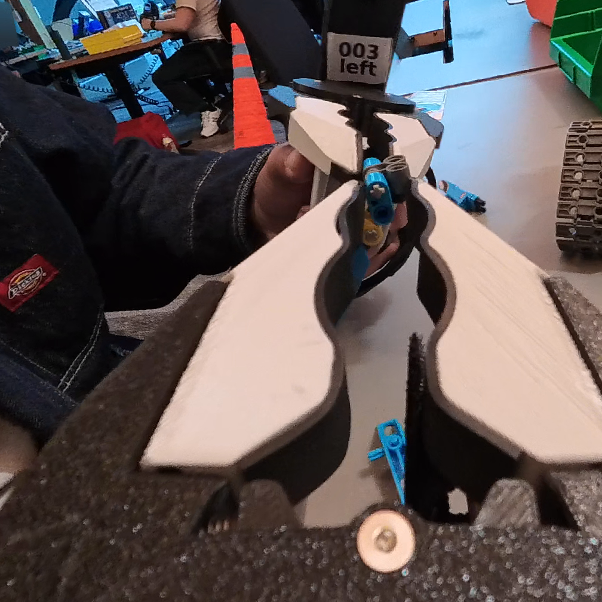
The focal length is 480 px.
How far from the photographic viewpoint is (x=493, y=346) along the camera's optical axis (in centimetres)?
7.7

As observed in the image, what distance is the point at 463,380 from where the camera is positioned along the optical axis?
2.86 inches

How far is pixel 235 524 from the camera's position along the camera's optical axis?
2.68 inches

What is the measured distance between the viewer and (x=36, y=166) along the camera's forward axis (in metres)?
0.39

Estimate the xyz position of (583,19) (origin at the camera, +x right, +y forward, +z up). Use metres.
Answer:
(0.384, 0.541, 0.379)

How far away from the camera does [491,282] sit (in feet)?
0.29

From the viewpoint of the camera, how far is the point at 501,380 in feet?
0.23

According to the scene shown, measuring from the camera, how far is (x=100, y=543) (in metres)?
0.07

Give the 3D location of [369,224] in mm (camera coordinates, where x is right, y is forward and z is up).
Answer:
(24, 153, 25)

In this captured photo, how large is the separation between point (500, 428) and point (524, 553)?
18mm

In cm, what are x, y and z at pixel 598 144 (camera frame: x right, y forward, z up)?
(20.0, 27.7, 10.4)

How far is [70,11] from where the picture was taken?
13.642ft

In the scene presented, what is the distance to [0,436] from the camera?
0.37m
